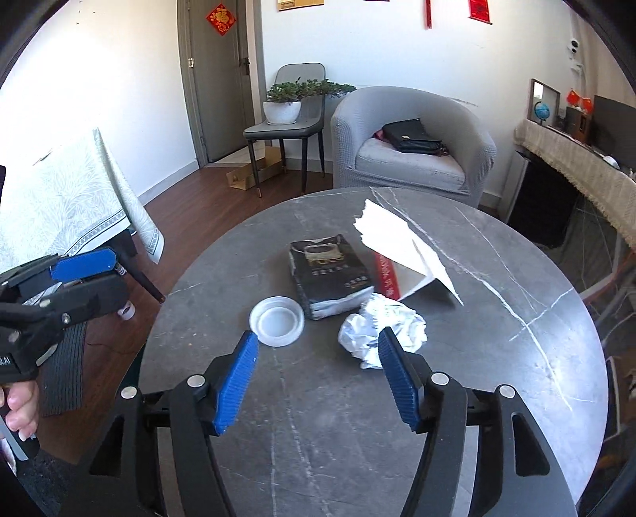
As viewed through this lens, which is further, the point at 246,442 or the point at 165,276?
the point at 165,276

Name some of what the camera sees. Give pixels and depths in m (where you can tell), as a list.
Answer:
- cloth-covered table [68,203]
- white plastic lid [277,321]: 0.184 m
- crumpled paper ball [363,334]: 0.147 m
- torn red-and-white carton [402,254]: 0.168 m
- black packet [330,278]: 0.192 m
- round grey marble table [517,358]: 0.144 m

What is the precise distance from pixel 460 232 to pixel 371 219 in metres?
0.166

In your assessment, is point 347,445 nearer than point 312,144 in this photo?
Yes

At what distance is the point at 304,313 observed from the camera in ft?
0.629

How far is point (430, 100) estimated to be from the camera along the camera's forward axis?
3.389 ft

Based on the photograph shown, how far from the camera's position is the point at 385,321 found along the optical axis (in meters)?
0.147

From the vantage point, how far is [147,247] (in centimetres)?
56.6

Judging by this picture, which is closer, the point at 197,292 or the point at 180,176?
the point at 197,292

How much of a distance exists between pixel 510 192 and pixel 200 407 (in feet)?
5.462

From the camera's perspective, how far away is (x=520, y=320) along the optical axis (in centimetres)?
17.0

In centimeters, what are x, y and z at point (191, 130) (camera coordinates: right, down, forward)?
(-119.4, -130.8, 182.8)

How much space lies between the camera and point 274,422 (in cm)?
13.1

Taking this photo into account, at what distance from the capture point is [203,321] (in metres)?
0.188

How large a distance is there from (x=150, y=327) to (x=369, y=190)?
3.030ft

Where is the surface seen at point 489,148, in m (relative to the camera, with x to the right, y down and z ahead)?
(0.675, -0.469, 0.694)

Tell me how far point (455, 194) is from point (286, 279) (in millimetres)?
966

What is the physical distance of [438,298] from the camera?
0.198 meters
